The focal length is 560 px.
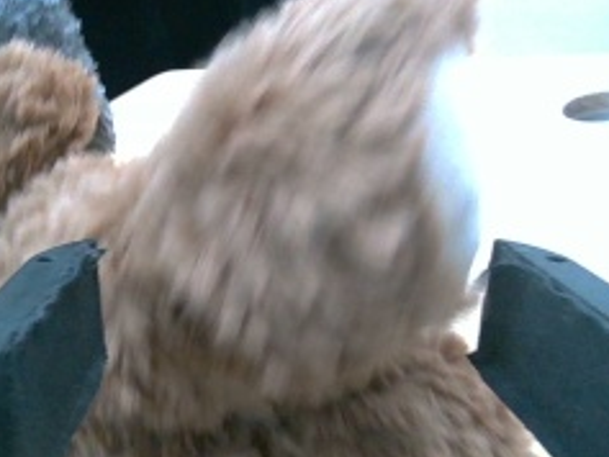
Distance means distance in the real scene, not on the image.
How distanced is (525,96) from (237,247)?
396mm

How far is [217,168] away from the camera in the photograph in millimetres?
90

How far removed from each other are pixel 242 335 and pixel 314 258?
0.017 m

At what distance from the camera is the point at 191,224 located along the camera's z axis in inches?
3.58

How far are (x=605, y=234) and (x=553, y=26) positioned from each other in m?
1.537

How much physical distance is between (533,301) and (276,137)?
0.150ft

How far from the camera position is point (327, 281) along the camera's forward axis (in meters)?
0.087

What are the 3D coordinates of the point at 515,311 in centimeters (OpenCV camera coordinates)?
(3.2, 1.3, 9.0)

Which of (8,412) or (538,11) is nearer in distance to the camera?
(8,412)

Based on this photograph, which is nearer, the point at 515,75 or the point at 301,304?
the point at 301,304

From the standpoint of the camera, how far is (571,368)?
78 mm

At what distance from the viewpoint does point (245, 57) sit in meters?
0.093

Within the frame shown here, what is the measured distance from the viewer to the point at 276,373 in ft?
0.296

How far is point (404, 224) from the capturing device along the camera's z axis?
0.085 m

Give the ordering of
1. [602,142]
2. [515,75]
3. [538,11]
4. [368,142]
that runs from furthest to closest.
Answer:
[538,11], [515,75], [602,142], [368,142]

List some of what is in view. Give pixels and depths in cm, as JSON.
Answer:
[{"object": "brown fleece", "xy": [291, 214], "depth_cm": 8.7}]

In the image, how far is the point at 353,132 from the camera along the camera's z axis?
0.282ft

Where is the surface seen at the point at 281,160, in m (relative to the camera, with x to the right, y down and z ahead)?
(-0.004, -0.011, 0.087)
